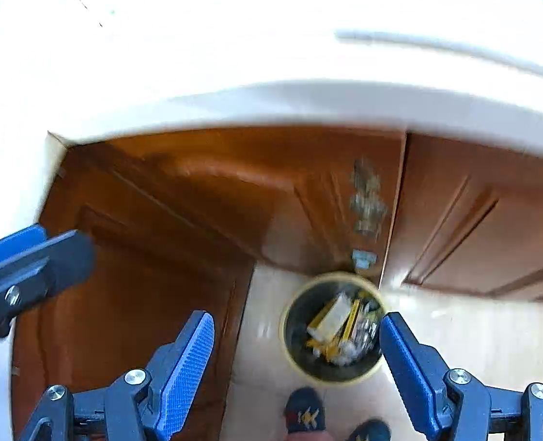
Operator: What distance is the spot at pixel (103,227) from the camera at? Give it in cm. Leave out the unit.
Robot: 42.4
Operator: Estimate the camera's range to the spot at pixel (404,64). Give it in cm. Leave out the unit.
Robot: 13.9
Operator: When you look at this photo, can you tell me which of the two, the spot at pixel (100,267) or the spot at pixel (65,121), is positioned farther away from the camera that took it?
Robot: spot at pixel (100,267)
Operator: Please compare the spot at pixel (515,347) and the spot at pixel (43,128) and say which is nearer to the camera.
Robot: spot at pixel (43,128)
Operator: If I'm looking through this camera, how far away is the spot at pixel (517,352)? Give it in cm. Leave out the unit.
Robot: 61.1
Operator: how far away is the spot at pixel (43,128) from the spot at pixel (103,227)
Give it in cm. Leave out the unit.
Robot: 19.4
Operator: Compute the norm of the vector from the spot at pixel (515,347) to the spot at pixel (100,267). Give it in cm. Leave out the unit.
Robot: 104.6
